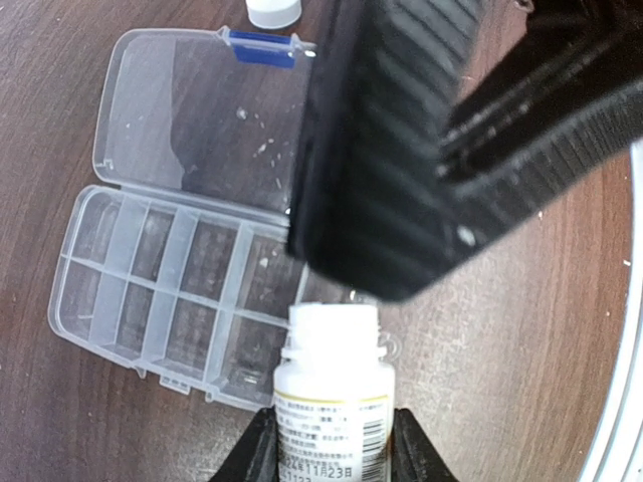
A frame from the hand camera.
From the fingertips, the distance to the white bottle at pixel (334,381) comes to 3.0 centimeters.
